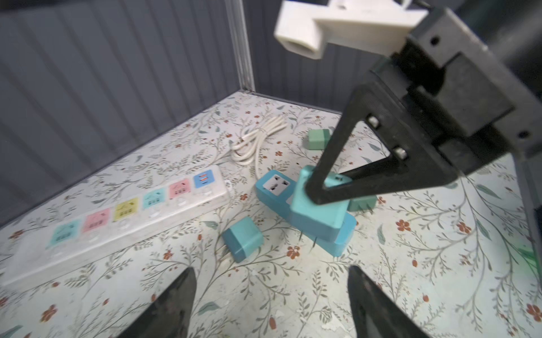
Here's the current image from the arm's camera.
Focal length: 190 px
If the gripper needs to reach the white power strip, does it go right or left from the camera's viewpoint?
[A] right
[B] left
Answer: B
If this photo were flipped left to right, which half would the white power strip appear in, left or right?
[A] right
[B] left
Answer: A
